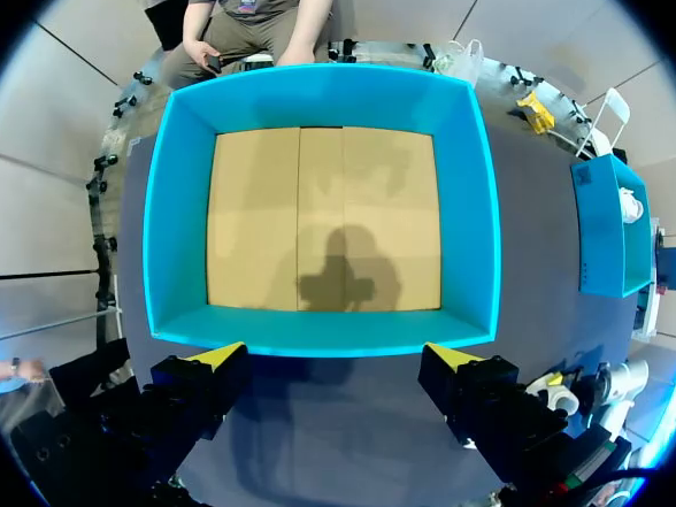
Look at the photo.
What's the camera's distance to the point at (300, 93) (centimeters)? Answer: 25.4 cm
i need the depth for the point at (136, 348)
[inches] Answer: 13.3 in
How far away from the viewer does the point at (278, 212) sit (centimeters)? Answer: 34.0 cm
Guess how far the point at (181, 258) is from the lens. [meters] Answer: 0.268 m
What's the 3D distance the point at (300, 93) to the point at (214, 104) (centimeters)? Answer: 11.9 cm
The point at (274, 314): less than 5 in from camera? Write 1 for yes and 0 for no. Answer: 0
